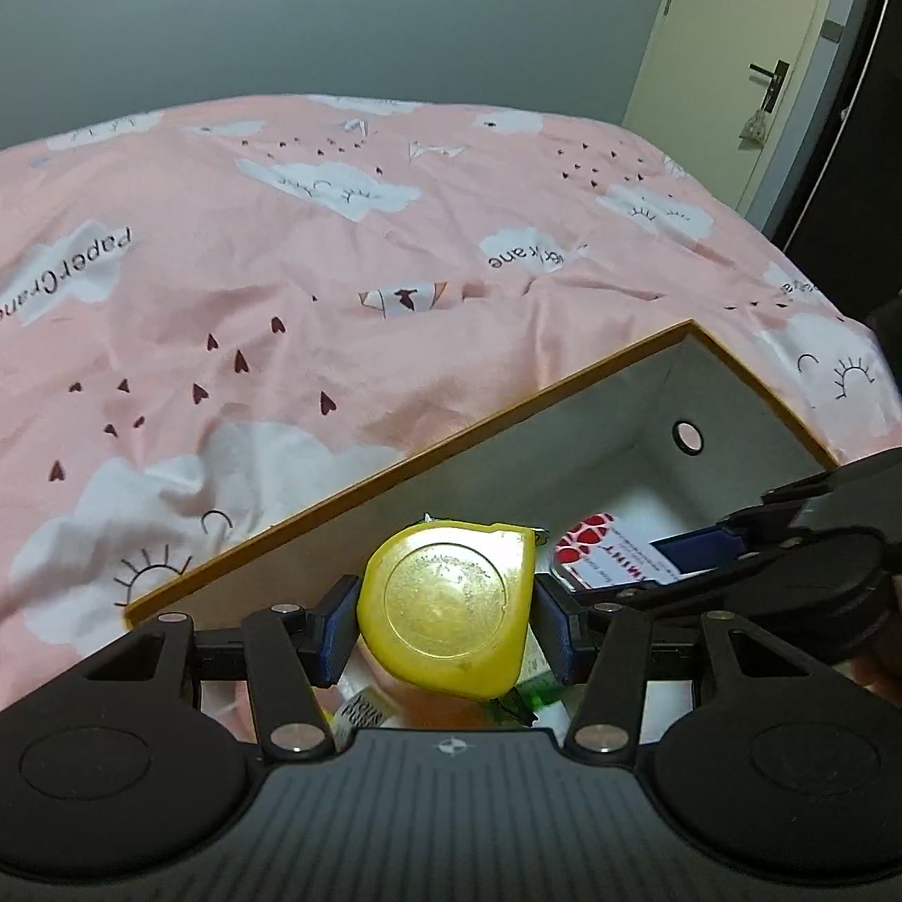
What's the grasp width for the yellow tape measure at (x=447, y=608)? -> 4.4 centimetres
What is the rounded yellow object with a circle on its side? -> A tape measure
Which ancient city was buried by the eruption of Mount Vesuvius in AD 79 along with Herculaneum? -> Pompeii
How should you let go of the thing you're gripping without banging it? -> Lower it gently before opening the jaws
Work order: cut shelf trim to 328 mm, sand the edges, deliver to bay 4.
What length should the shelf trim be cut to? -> 328 mm
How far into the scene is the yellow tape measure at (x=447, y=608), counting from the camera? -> 12.8 centimetres
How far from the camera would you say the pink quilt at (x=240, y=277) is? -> 39.9 centimetres
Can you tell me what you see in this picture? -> A gripper holds a yellow tape measure over a pale box with a few items inside, on a bed with a pink cloud-patterned cover, with a door in the background.
